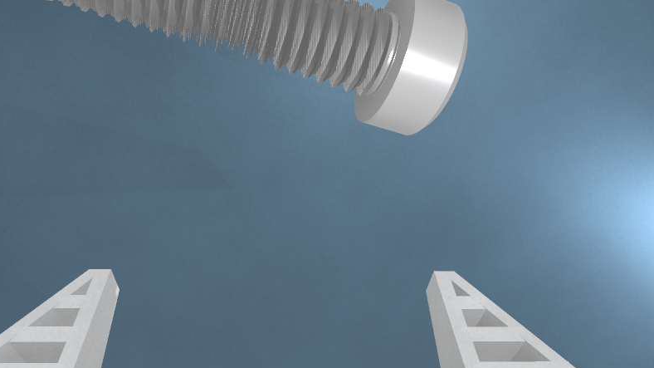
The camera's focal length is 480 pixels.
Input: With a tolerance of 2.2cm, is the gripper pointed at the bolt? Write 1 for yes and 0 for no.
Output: 0
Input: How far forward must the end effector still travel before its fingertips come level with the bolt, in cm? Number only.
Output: 2.8
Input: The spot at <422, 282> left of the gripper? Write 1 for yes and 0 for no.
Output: 0
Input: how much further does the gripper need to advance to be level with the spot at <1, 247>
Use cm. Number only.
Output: 1.8
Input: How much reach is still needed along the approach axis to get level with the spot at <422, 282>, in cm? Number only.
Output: 2.1
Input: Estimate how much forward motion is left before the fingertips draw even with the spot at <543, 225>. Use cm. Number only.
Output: 3.2
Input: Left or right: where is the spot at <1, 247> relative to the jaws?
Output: left
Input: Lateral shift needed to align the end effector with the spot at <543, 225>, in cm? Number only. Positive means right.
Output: 8.3
